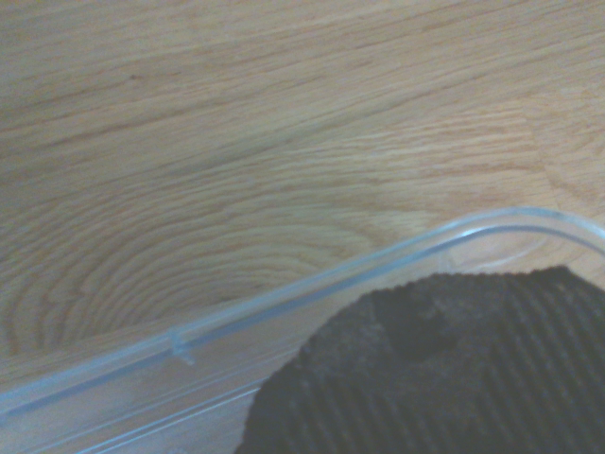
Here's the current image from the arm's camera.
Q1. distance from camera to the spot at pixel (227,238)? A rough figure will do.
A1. 8in

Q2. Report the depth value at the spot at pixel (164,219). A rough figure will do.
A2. 8in

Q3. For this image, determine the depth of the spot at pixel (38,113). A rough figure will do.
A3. 9in

